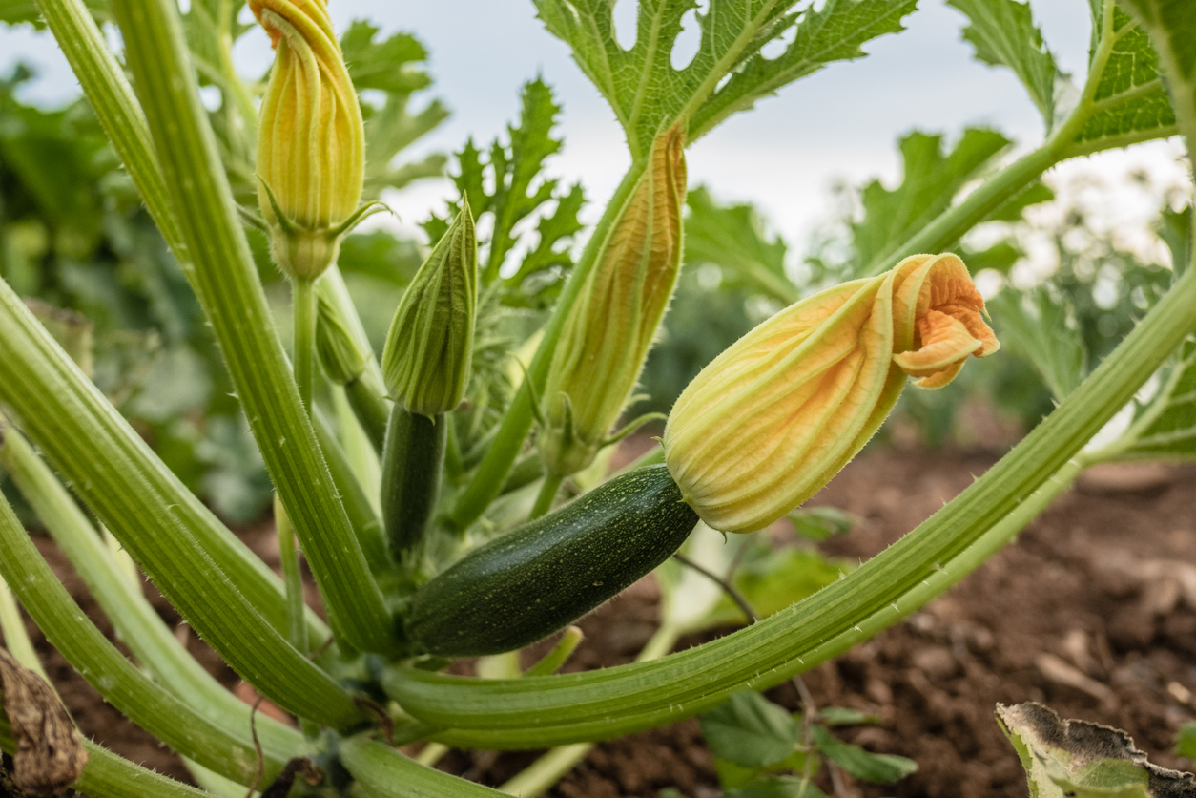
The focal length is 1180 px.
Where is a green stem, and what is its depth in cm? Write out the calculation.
Pixel: (538, 369)
Edges: (463, 528), (639, 161)
Span in the image = sqrt((639 - 463)^2 + (528 - 161)^2) = 407 px
Real span ≈ 16.9 cm
Distance from the camera = focal length * real span / span in the image = 1180 * 16.9 / 407 = 49.0 cm
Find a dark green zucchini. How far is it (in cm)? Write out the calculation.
Pixel: (550, 568)
Edges: (412, 642), (679, 499)
Span in the image = sqrt((679 - 412)^2 + (642 - 499)^2) = 303 px
Real span ≈ 11.2 cm
Distance from the camera = focal length * real span / span in the image = 1180 * 11.2 / 303 = 43.6 cm
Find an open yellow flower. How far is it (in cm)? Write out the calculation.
Pixel: (817, 388)
Edges: (681, 489), (970, 278)
Span in the image = sqrt((970 - 681)^2 + (489 - 278)^2) = 358 px
Real span ≈ 11.6 cm
Distance from the camera = focal length * real span / span in the image = 1180 * 11.6 / 358 = 38.2 cm
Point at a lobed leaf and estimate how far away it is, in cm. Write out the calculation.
Pixel: (522, 199)
Edges: (524, 85), (524, 305)
Span in the image = 305 - 85 = 220 px
Real span ≈ 9.8 cm
Distance from the camera = focal length * real span / span in the image = 1180 * 9.8 / 220 = 52.6 cm
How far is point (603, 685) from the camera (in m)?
0.418
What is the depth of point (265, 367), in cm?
36.7
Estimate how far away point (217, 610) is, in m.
0.378
